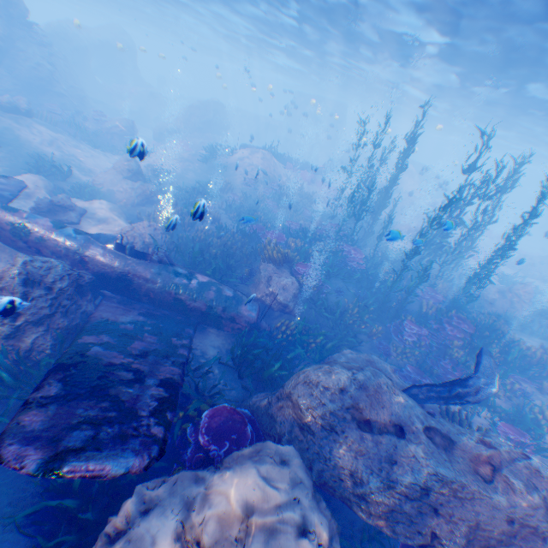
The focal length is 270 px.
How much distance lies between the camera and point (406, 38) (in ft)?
56.6

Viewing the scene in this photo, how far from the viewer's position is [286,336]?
9.74 meters

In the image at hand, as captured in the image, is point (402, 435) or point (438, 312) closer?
point (402, 435)

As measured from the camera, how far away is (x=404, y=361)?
1123cm

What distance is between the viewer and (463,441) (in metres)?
5.65

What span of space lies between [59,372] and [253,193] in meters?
18.5

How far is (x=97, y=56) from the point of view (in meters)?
35.2

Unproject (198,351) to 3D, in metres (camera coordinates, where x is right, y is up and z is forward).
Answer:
(-2.19, -2.24, 7.91)

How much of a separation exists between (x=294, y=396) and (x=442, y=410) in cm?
497

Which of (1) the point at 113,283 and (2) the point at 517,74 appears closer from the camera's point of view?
(1) the point at 113,283

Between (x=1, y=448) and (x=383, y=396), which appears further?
(x=383, y=396)

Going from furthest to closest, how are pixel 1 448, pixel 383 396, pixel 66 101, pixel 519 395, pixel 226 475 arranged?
pixel 66 101 → pixel 519 395 → pixel 383 396 → pixel 226 475 → pixel 1 448

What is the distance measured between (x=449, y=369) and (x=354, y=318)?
12.4ft

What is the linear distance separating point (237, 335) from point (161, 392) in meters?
4.51

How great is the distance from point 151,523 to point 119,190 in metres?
15.1

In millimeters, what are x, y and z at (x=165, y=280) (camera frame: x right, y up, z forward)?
(-3292, -195, 8328)

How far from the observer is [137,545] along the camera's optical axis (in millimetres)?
3521

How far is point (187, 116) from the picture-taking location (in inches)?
1169

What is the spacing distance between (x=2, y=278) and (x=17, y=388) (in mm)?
2262

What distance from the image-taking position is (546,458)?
26.7ft

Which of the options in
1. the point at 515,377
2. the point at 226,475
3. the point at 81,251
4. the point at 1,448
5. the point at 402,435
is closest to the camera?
the point at 1,448

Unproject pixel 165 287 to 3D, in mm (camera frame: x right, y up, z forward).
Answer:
(-3283, -402, 8305)

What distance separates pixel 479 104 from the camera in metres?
25.7
